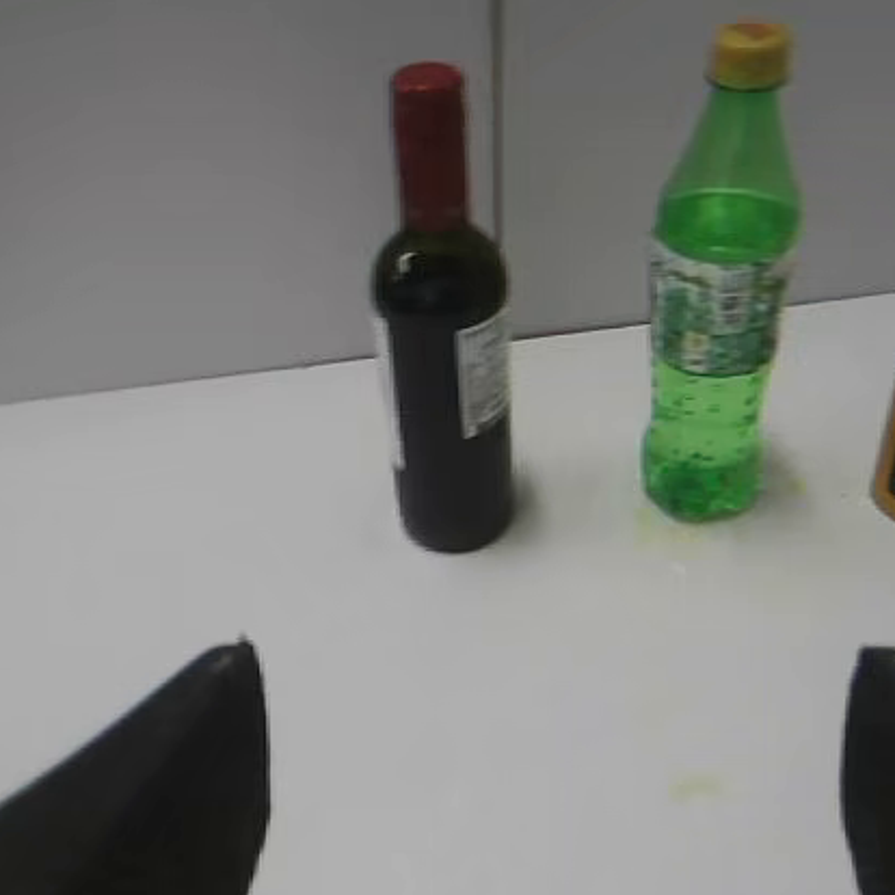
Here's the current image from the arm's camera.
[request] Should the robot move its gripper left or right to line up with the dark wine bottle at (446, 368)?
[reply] left
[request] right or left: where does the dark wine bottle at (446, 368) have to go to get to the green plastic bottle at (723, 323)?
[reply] right
